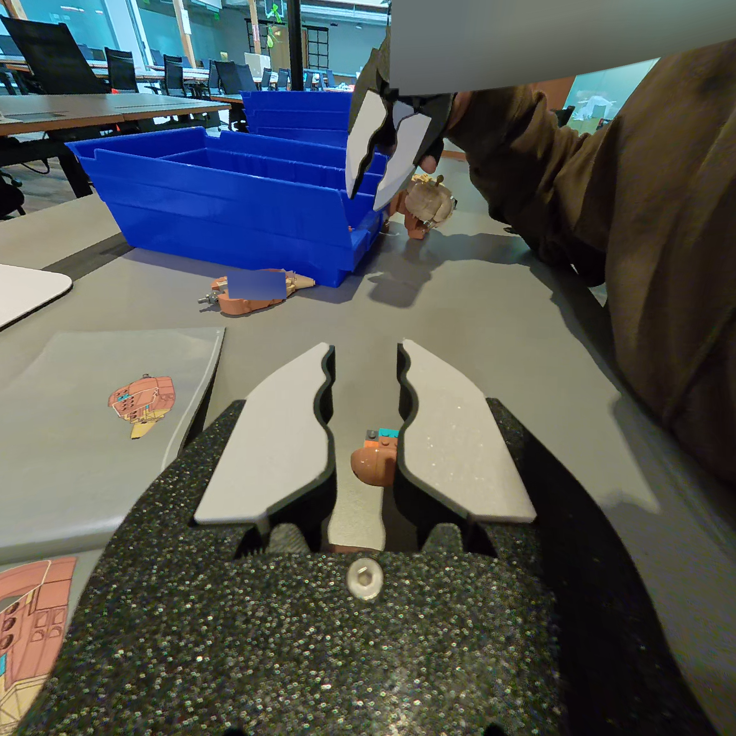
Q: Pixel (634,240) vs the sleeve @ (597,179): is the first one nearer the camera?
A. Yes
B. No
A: A
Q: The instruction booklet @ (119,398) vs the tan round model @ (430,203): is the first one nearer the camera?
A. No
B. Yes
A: B
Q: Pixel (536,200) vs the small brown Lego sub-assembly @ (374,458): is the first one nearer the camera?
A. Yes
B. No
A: B
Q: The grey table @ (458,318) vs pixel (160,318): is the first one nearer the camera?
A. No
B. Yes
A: A
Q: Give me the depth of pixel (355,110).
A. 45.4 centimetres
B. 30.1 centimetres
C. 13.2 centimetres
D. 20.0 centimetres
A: B
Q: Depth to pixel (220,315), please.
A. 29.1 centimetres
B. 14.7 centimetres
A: A
